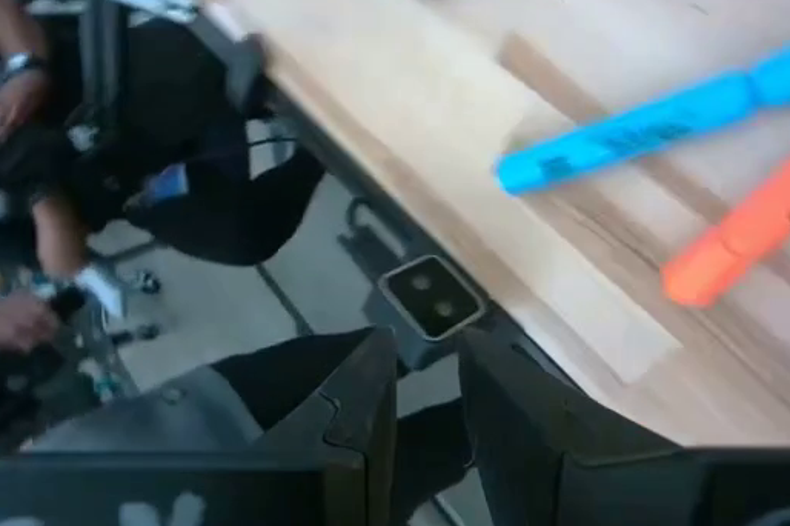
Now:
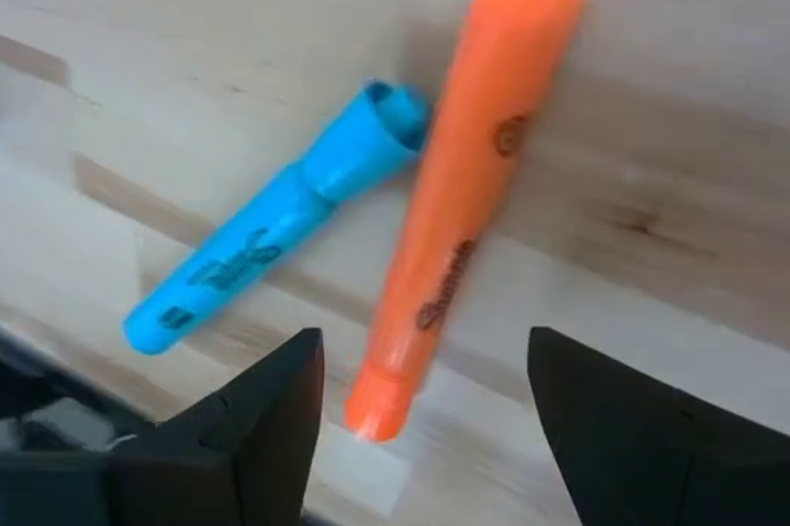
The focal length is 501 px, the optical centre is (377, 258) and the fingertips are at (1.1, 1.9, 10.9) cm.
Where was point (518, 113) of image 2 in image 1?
out of view
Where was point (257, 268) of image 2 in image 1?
[655, 142]
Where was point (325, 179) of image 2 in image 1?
[774, 88]
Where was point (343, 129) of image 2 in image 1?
out of view
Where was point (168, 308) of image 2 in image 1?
[553, 157]
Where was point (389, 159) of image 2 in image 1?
out of view
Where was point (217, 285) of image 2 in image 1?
[611, 147]
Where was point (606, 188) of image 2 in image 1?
out of view
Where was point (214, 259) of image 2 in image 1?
[626, 131]
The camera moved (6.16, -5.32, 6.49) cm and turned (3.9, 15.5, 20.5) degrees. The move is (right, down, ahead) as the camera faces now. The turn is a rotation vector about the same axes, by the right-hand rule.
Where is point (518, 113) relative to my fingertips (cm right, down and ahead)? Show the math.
Same point in image 1: out of view, so can't triangulate
Estimated depth ≈ 9.2 cm
Right of the camera = (x - centre x) * depth / focal length = (518 - 377) * 9.2 / 501 = 2.6 cm
Down from the camera = (y - centre y) * depth / focal length = (113 - 258) * 9.2 / 501 = -2.7 cm
Offset = (right, down, depth) - fingertips = (2.6, -2.7, 9.2) - (1.1, 1.9, 10.9) = (1.5, -4.6, -1.7) cm
Between the fingers? no
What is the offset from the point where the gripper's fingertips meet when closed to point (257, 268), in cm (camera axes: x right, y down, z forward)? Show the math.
Same point in image 1: (655, 142)
Lens distortion: small
Without the rotation = (655, 142) rotated by (-3.9, -15.5, -20.5) degrees = (453, 128)
Disparity in x = 453 - 257 = 196 px
Pixels from centre = 453 - 377 = 76 px
Depth = (focal length * move right - pixels from centre * move ahead) / disparity = (501 * 6.16 - 76 * 6.49) / 196 = (3086.16 - 493.24) / 196 = 2592.92 / 196 = 13.2 cm
Right of the camera = (x - centre x) * depth / focal length = (257 - 377) * 13.2 / 501 = -3.2 cm
Down from the camera = (y - centre y) * depth / focal length = (268 - 258) * 13.2 / 501 = 0.3 cm
Offset = (right, down, depth) - fingertips = (-3.2, 0.3, 13.2) - (1.1, 1.9, 10.9) = (-4.3, -1.6, 2.3) cm
Between the fingers? no
